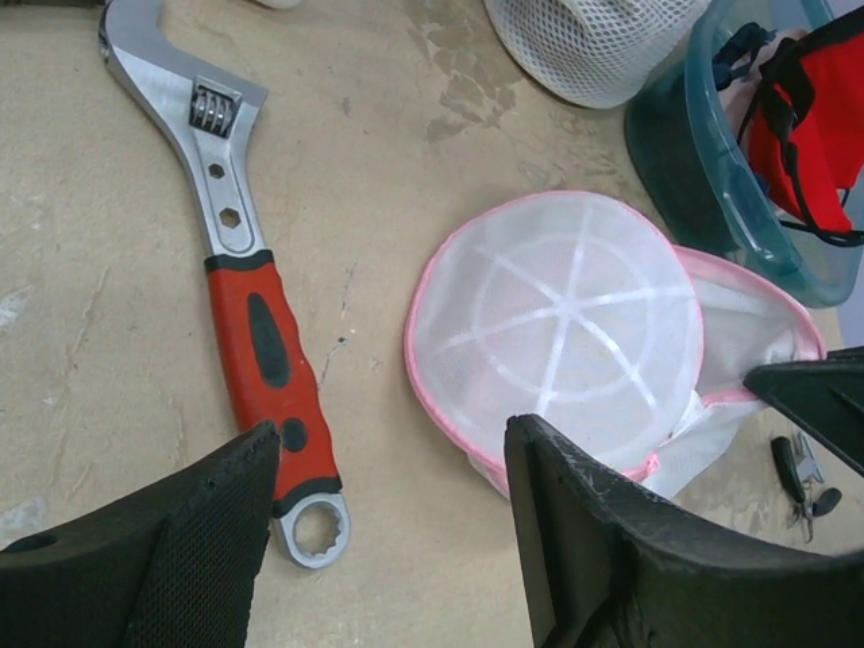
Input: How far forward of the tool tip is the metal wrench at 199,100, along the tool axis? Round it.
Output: 15 cm
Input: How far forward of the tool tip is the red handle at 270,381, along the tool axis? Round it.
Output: 6 cm
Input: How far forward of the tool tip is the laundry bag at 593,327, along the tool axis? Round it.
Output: 11 cm
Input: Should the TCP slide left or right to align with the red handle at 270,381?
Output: Left
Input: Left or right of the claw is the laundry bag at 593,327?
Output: Right
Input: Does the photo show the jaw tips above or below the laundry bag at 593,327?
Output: Below
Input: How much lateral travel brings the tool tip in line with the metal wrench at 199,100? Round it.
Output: Left 9 cm
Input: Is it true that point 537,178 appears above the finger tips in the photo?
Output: Yes
